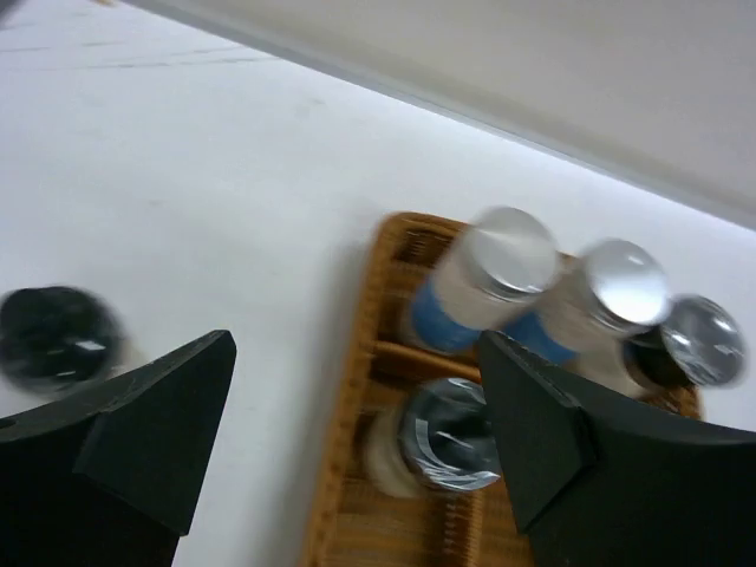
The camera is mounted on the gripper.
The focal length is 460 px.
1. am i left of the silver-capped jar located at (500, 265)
yes
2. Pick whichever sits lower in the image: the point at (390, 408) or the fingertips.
the point at (390, 408)
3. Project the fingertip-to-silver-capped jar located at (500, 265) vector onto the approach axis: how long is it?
about 3.7 inches
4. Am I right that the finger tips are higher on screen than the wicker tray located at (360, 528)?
yes
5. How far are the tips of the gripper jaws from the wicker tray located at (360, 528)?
about 9.0 inches
